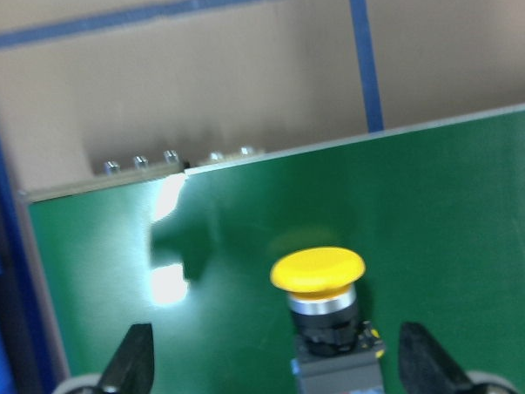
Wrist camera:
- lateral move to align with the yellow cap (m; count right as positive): +0.018
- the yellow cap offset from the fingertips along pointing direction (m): 0.023
